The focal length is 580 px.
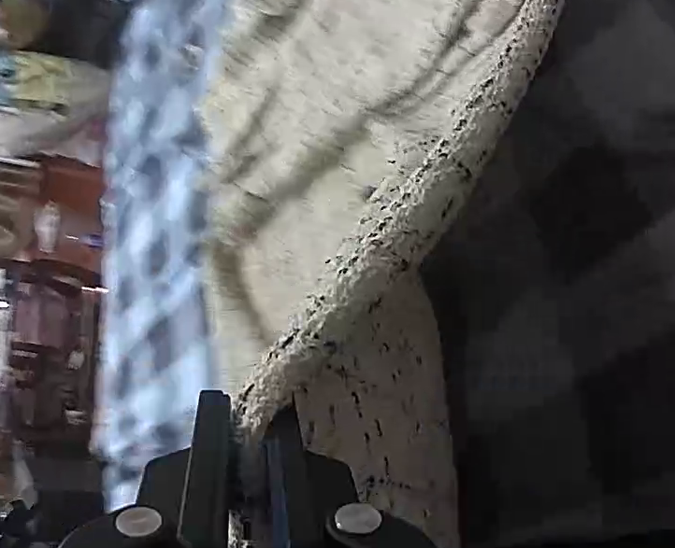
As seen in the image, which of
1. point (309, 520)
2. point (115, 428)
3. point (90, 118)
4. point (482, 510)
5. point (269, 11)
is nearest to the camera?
point (309, 520)

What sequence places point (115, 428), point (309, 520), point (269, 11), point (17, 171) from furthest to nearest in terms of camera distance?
point (17, 171) → point (115, 428) → point (269, 11) → point (309, 520)

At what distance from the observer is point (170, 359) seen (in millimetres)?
697

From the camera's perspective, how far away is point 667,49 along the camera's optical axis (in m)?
0.264

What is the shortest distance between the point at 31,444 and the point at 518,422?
2.560 meters

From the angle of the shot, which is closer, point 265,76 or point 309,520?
point 309,520

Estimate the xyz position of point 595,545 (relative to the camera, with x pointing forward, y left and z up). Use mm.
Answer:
(262, -144, -143)

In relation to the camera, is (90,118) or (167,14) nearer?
(167,14)

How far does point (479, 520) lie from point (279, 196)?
1.121ft

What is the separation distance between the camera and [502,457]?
1.047ft

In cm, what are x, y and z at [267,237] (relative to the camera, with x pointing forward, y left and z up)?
(54.9, 6.7, 3.5)

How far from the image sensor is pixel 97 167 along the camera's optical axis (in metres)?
2.719

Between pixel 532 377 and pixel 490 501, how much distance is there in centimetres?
7.9

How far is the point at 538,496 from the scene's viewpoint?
29.6 cm

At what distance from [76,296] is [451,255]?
239.5 centimetres

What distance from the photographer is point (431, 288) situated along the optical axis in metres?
0.384

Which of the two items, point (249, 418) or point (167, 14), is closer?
point (249, 418)

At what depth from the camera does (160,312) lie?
74.1cm

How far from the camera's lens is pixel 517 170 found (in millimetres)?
341

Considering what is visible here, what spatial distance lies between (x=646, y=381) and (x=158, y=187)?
0.719 meters

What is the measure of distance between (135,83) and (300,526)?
3.359ft

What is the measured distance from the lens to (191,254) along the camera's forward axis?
68.9 cm

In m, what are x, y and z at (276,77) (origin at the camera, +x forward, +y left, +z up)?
(0.548, 0.057, 0.197)
